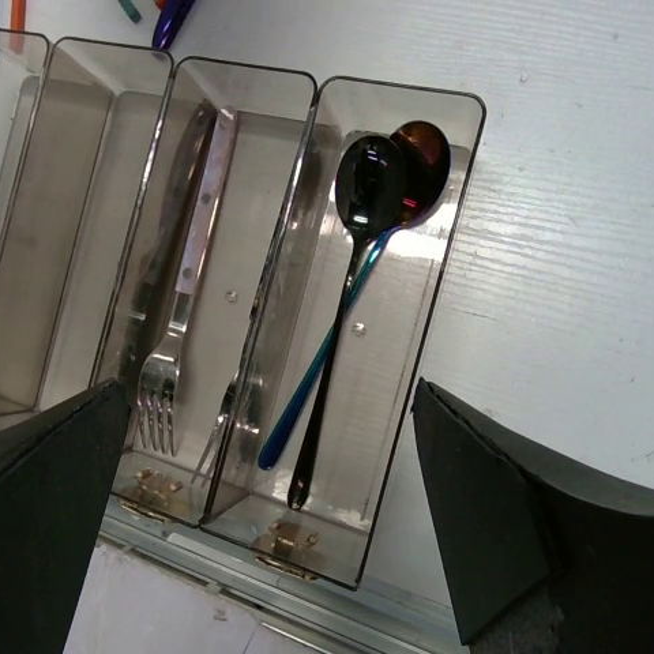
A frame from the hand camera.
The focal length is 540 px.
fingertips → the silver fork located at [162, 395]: 19 cm
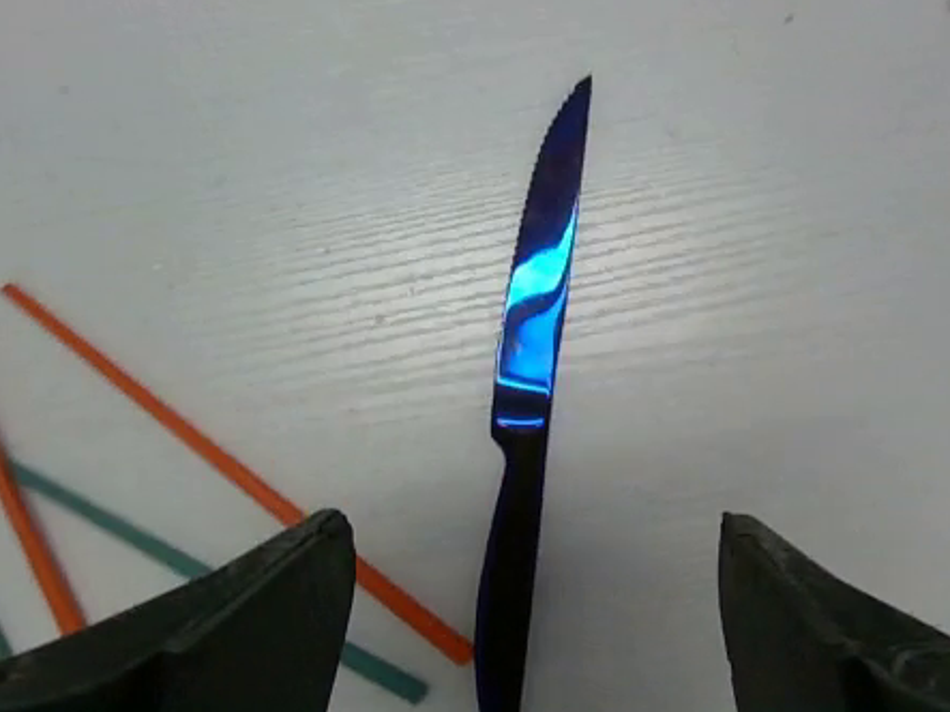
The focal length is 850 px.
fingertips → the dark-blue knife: 12 cm
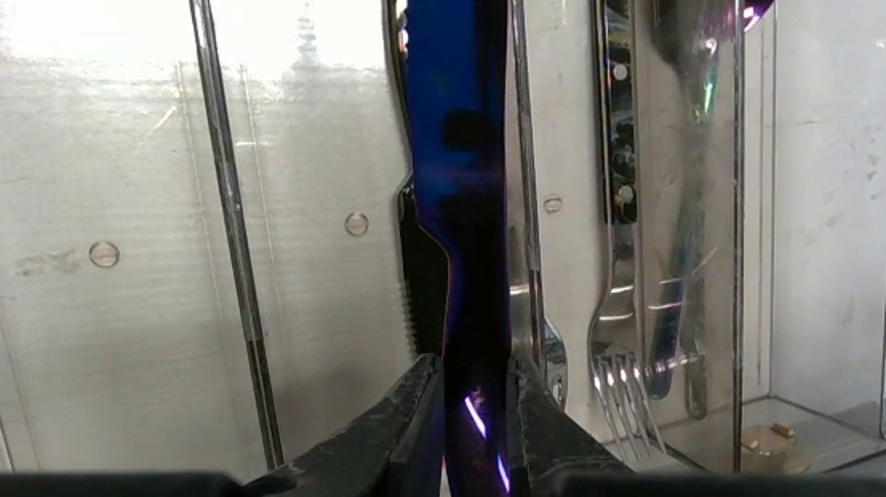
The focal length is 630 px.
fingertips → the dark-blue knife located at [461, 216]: 4 cm
